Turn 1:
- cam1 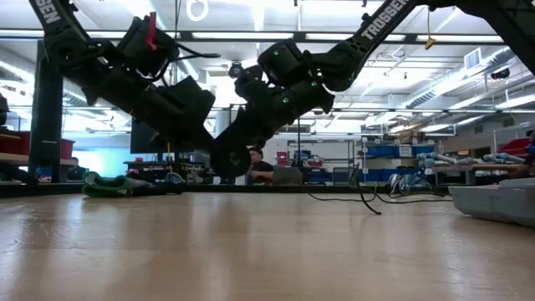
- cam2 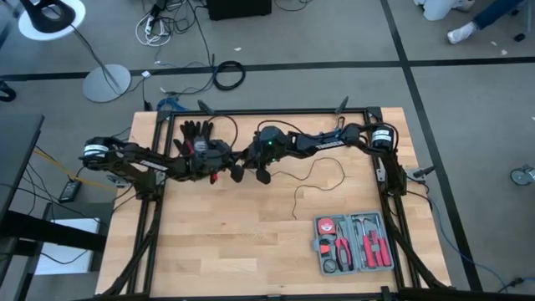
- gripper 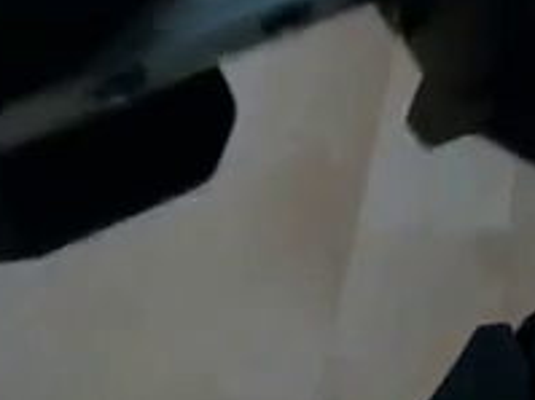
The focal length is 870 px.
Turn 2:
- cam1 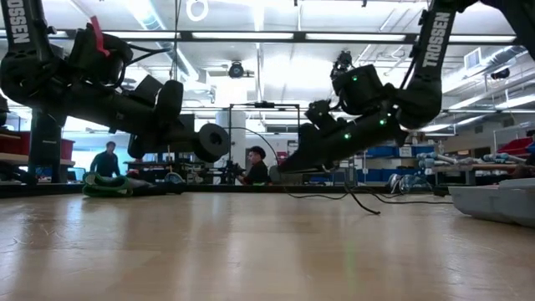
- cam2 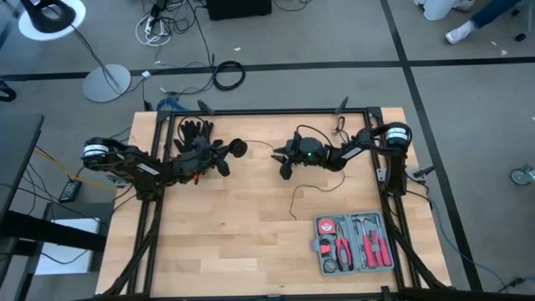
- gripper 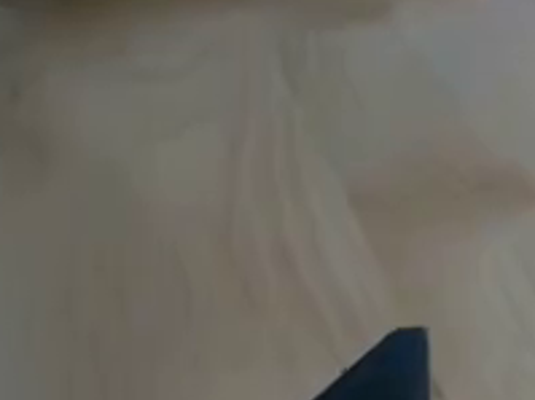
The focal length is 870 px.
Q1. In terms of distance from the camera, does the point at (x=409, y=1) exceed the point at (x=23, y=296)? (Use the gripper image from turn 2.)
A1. yes

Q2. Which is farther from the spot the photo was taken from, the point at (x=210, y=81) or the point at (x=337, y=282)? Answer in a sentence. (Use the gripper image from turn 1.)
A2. The more distant is the point at (x=337, y=282).

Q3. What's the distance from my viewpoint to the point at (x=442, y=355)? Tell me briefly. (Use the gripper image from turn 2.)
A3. About 6.8 inches.

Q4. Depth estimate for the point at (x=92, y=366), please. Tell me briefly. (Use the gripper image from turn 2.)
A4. 7.6 inches, roughly.

